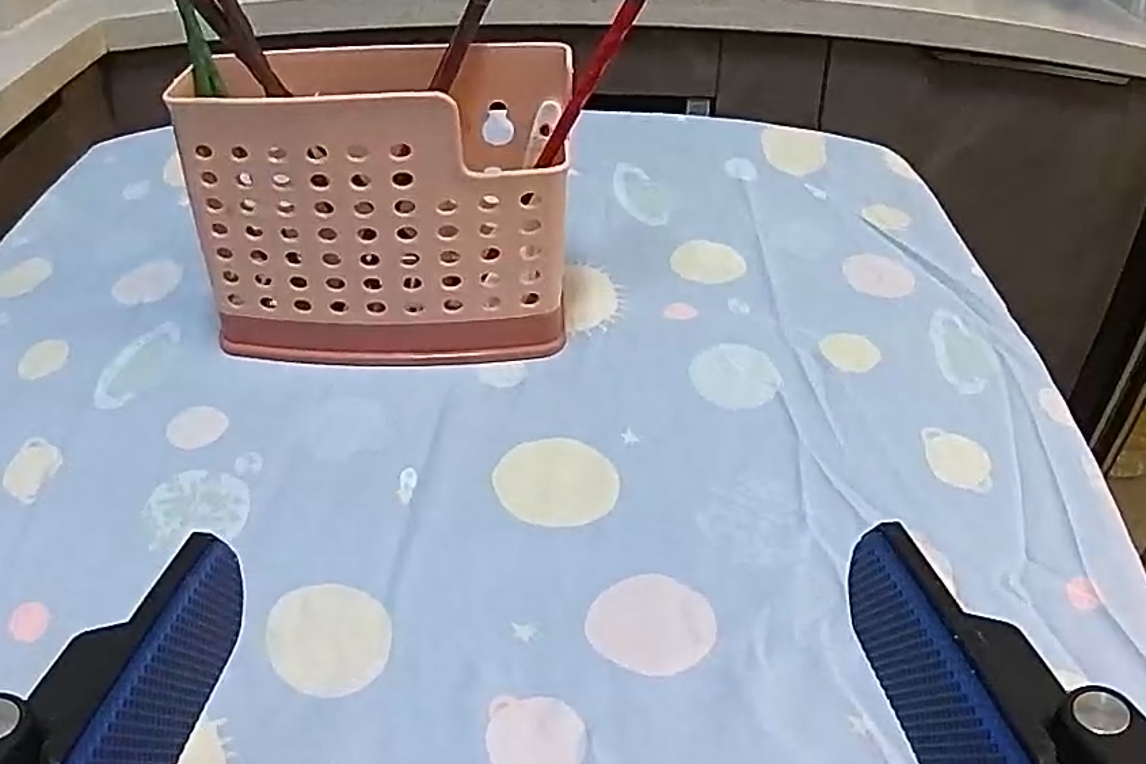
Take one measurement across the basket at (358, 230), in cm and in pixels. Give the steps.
True span ~ 15.7 cm
Edges: (366, 46), (374, 361)
Span in pixels = sqrt((374 - 366)**2 + (361 - 46)**2) = 315 px
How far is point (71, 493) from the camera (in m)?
0.340
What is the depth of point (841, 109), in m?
0.868
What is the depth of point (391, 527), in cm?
33.7
